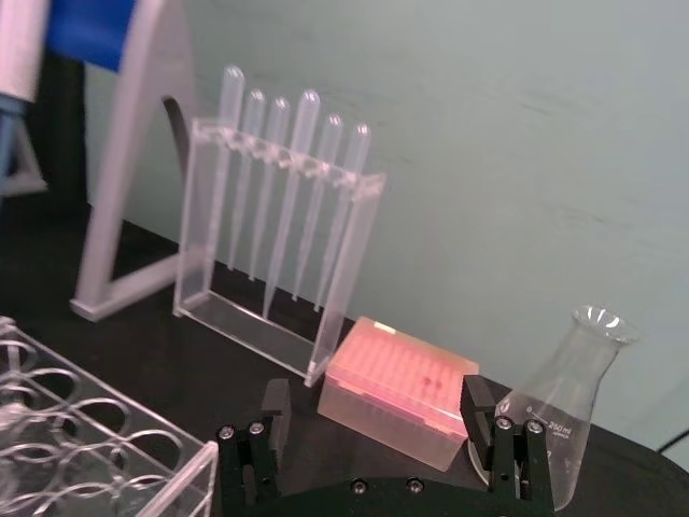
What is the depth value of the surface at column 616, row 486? About 13.9 inches.
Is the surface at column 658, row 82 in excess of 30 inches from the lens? No.
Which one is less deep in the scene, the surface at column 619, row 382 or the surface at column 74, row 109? The surface at column 619, row 382.
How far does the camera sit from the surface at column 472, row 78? About 24.2 inches.
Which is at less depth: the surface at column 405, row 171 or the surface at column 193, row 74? The surface at column 193, row 74.
